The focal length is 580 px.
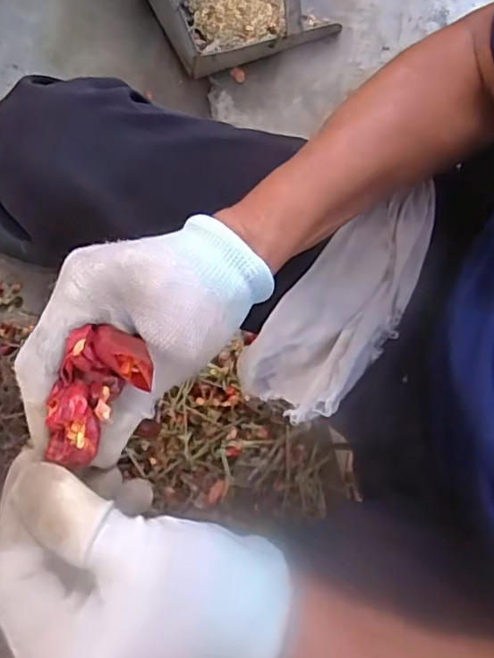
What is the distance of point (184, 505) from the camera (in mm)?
734

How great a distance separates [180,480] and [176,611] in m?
0.511

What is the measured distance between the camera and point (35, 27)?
34.70 inches

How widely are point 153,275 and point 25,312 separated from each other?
2.040 feet

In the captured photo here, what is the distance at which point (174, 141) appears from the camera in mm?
357

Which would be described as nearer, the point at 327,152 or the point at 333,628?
the point at 333,628

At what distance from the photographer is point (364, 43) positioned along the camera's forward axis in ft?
3.050

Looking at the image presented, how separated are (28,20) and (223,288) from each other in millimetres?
878

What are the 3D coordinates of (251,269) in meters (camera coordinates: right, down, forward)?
(0.001, -0.029, 0.267)

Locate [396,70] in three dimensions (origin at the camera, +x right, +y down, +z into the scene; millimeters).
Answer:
(89, -155, 330)

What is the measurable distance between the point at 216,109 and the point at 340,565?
66.8cm

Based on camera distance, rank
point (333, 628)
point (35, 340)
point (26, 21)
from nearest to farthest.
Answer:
point (35, 340) → point (333, 628) → point (26, 21)

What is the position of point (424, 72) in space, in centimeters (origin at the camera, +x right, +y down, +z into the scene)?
(10.5, -15.3, 33.0)

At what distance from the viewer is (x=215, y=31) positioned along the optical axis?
83.3 centimetres

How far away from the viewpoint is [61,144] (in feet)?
1.054

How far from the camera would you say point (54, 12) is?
2.910 feet

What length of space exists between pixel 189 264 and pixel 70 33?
832 mm

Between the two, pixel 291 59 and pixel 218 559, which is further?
pixel 291 59

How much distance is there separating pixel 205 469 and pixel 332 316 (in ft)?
1.284

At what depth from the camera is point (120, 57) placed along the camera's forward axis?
88.8 cm

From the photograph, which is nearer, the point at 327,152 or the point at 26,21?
the point at 327,152

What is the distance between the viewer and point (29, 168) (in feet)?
1.089

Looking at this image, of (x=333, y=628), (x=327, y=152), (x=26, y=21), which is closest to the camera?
(x=333, y=628)
